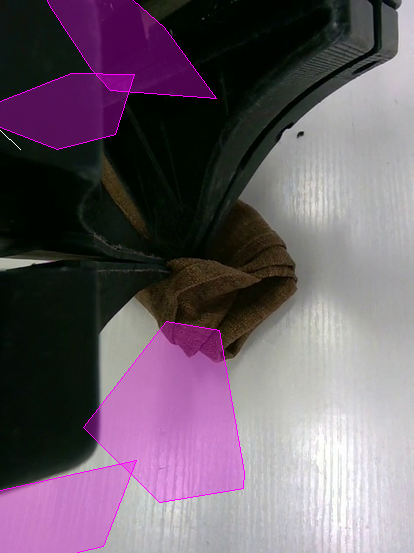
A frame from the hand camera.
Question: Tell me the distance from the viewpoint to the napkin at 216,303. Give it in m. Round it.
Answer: 0.16 m

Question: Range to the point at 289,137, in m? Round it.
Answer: 0.21 m

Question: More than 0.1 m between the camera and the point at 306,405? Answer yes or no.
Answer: yes

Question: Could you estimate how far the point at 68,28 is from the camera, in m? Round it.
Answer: 0.03 m

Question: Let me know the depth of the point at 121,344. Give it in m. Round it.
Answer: 0.20 m

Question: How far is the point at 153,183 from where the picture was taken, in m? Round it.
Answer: 0.14 m

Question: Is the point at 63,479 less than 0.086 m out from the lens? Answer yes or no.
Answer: no

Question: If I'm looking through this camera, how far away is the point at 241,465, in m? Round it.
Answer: 0.16 m

